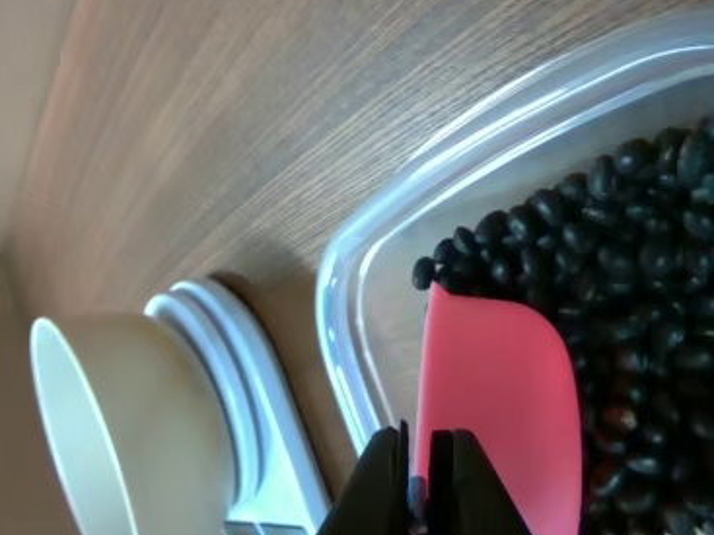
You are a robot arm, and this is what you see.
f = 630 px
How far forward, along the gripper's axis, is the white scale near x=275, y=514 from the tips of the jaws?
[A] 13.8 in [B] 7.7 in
B

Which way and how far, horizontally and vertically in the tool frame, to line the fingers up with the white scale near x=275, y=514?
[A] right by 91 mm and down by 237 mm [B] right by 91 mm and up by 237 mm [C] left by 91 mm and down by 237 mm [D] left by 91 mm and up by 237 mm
C

